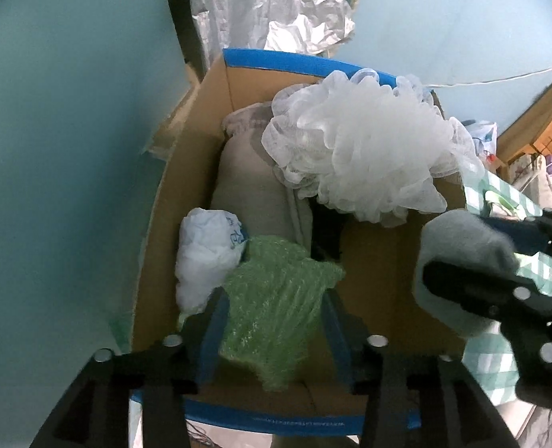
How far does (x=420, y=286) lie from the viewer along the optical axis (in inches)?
3.87

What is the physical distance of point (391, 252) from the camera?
0.247m

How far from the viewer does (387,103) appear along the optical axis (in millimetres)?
143

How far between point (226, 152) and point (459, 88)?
136.5 cm

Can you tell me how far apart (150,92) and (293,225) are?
0.199 m

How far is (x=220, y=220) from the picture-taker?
17.9cm

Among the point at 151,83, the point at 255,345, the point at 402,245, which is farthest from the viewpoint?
the point at 402,245

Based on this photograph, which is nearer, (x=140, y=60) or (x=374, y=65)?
(x=140, y=60)

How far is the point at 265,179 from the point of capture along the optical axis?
20.9cm

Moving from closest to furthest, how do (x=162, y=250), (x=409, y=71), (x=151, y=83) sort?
(x=162, y=250)
(x=151, y=83)
(x=409, y=71)

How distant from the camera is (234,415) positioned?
0.117m

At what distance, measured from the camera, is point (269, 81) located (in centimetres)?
22.5

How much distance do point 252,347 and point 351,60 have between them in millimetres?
1382

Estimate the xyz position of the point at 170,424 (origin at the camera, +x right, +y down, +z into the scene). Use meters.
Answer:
(-0.026, 0.050, 0.041)

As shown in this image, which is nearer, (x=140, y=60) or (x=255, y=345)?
(x=255, y=345)

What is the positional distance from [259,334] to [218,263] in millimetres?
66

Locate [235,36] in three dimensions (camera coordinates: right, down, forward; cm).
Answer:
(-5.1, -24.2, 24.3)

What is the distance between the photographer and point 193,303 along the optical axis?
0.180 metres

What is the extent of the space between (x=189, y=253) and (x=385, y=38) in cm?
127.2

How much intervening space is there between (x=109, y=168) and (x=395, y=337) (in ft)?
1.097

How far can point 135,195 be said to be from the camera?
246 mm

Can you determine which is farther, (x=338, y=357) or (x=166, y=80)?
(x=166, y=80)

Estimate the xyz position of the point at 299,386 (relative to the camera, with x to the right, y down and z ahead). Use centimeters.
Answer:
(2.2, 15.0, 19.0)
